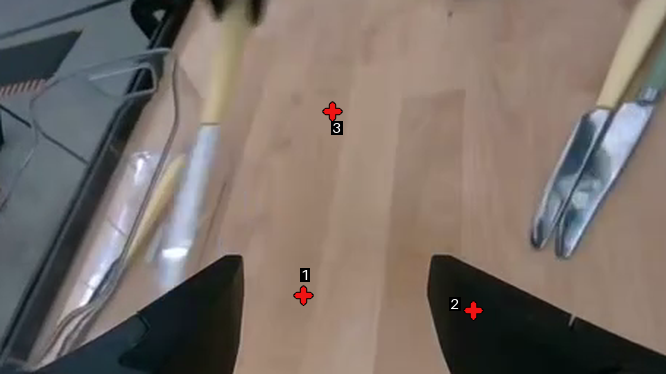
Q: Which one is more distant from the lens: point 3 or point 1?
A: Point 3
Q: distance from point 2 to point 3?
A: 34.5 cm
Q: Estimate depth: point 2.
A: 8.8 cm
